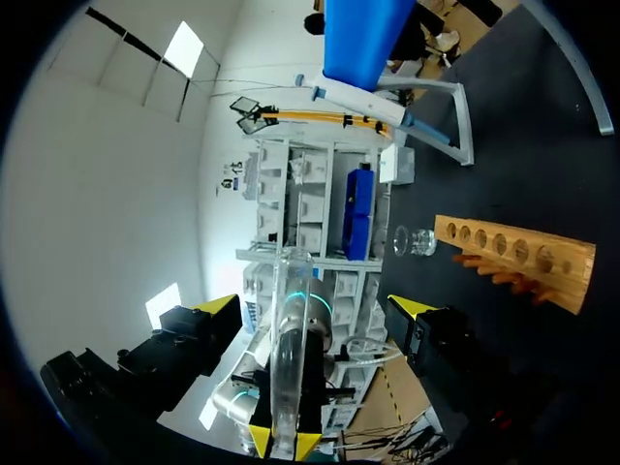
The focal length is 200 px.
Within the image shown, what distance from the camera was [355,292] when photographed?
2048 mm

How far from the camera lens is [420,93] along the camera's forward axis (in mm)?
1661

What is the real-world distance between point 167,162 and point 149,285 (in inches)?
51.49

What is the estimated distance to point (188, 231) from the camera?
7.446ft

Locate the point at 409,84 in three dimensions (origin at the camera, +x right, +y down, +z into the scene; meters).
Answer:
(0.160, -0.238, 0.254)

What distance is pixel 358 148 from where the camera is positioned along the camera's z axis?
200.2cm

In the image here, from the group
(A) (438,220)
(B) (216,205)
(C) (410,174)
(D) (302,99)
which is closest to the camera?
(A) (438,220)

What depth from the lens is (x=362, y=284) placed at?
199.0 cm

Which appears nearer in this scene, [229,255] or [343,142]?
[343,142]

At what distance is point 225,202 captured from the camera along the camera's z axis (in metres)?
2.41

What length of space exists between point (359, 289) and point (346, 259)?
35.9cm

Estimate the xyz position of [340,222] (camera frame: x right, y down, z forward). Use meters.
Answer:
(0.316, -0.057, 2.423)

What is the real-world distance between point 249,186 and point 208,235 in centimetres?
88.3

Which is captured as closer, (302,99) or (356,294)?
(356,294)

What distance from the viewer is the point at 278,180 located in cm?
188.8

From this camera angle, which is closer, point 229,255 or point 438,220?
point 438,220

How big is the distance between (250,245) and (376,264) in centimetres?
150.8

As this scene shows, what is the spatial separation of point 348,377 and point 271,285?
1.88 m

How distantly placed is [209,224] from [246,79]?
205.1cm

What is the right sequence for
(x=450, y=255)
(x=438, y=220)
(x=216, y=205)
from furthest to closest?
(x=216, y=205) → (x=450, y=255) → (x=438, y=220)

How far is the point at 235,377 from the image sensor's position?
171 mm

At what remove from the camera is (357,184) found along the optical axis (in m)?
1.75

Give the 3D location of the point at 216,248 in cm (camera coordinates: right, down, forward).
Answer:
(-130.2, 28.6, 251.0)
